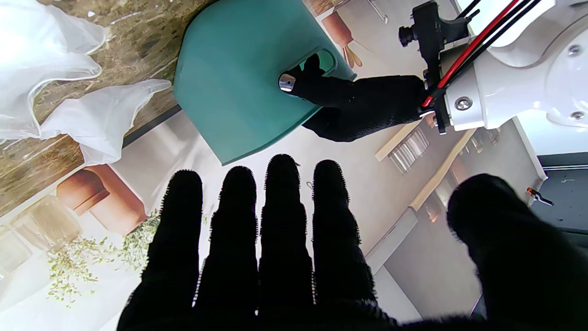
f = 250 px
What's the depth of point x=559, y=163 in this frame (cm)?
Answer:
241.6 cm
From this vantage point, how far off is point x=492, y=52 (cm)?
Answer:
20.2 cm
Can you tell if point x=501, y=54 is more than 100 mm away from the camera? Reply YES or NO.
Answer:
YES
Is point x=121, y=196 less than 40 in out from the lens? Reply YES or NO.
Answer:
YES
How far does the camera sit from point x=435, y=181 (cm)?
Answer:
83.2 cm
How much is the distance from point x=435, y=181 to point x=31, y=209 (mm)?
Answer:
1047 mm
